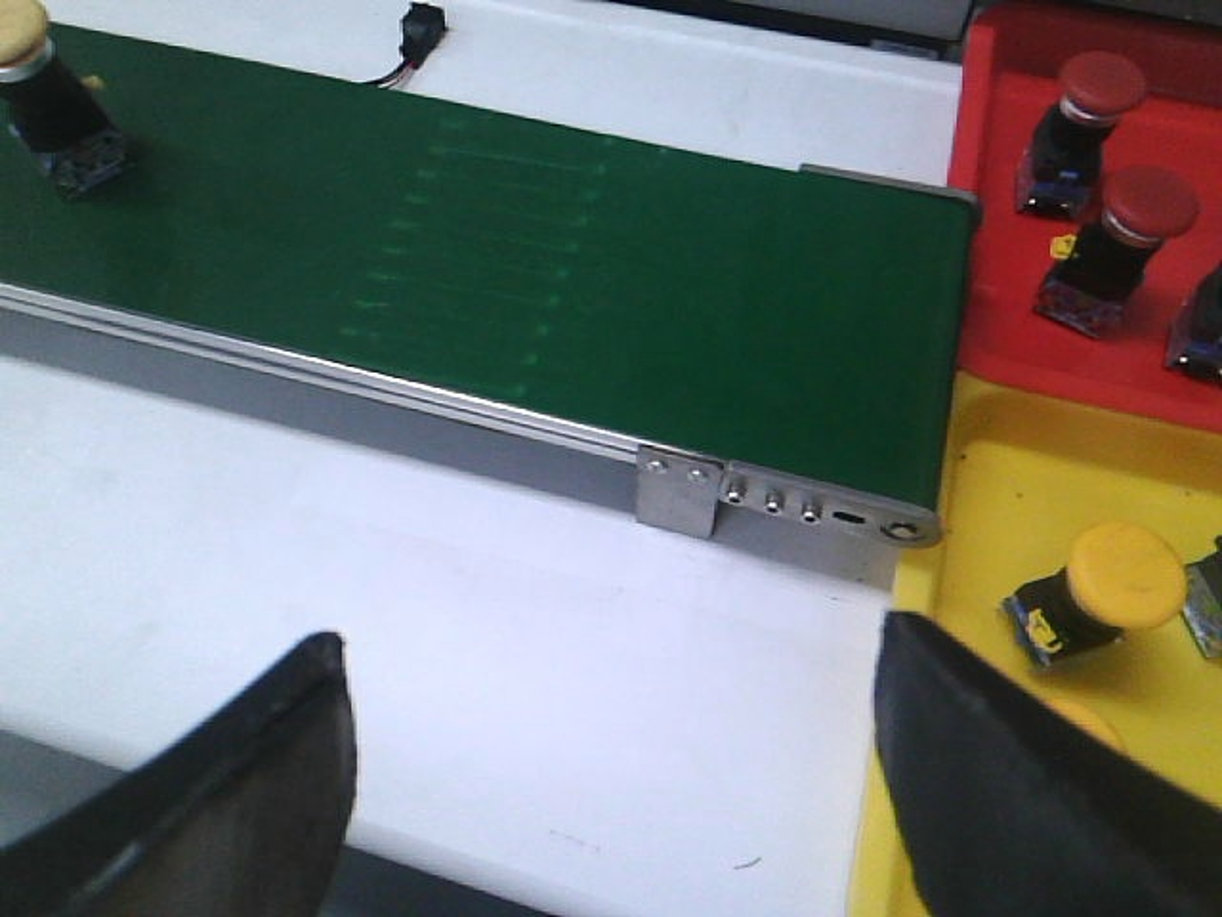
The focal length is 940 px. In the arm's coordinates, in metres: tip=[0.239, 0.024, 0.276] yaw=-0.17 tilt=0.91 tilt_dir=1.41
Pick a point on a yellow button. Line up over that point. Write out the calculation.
Yellow button: pixel (1127, 577)
Spot straight below the gripper: (645, 910)
Offset right in the image ≈ 0.164 m
Offset up in the image ≈ 0.090 m
Image right, in the arm's axes = (cos(yaw), sin(yaw)) = (cos(-0.17), sin(-0.17)) = (0.986, -0.169)
Image up, in the arm's axes = (-sin(yaw), cos(yaw)) = (0.169, 0.986)
Move = offset right × image right + offset up × image up = 0.164 × (0.986, -0.169) + 0.090 × (0.169, 0.986) = (0.177, 0.061) m
New position = tip + move = (0.239, 0.024) + (0.177, 0.061) = (0.416, 0.085) m
Length of the move = √(0.177² + 0.061²) = 0.187 m
Lined up before moving (within 0.02 m)? 0.187 ≥ 0.02, so no
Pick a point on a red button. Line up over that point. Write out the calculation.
Red button: pixel (1100, 81)
Spot straight below the gripper: (645, 910)
Offset right in the image ≈ 0.217 m
Offset up in the image ≈ 0.325 m
Image right, in the arm's axes = (cos(yaw), sin(yaw)) = (cos(-0.17), sin(-0.17)) = (0.986, -0.169)
Image up, in the arm's axes = (-sin(yaw), cos(yaw)) = (0.169, 0.986)
Move = offset right × image right + offset up × image up = 0.217 × (0.986, -0.169) + 0.325 × (0.169, 0.986) = (0.269, 0.284) m
New position = tip + move = (0.239, 0.024) + (0.269, 0.284) = (0.508, 0.308) m
Length of the move = √(0.269² + 0.284²) = 0.391 m
Lined up before moving (within 0.02 m)? 0.391 ≥ 0.02, so no
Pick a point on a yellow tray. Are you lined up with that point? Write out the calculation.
Yellow tray: pixel (1041, 469)
Spot straight below the gripper: (645, 910)
Offset right in the image ≈ 0.181 m
Offset up in the image ≈ 0.172 m
Image right, in the arm's axes = (cos(yaw), sin(yaw)) = (cos(-0.17), sin(-0.17)) = (0.986, -0.169)
Image up, in the arm's axes = (-sin(yaw), cos(yaw)) = (0.169, 0.986)
Move = offset right × image right + offset up × image up = 0.181 × (0.986, -0.169) + 0.172 × (0.169, 0.986) = (0.208, 0.139) m
New position = tip + move = (0.239, 0.024) + (0.208, 0.139) = (0.447, 0.163) m
Length of the move = √(0.208² + 0.139²) = 0.250 m
Lined up (within 0.02 m)? 0.250 ≥ 0.02, so no
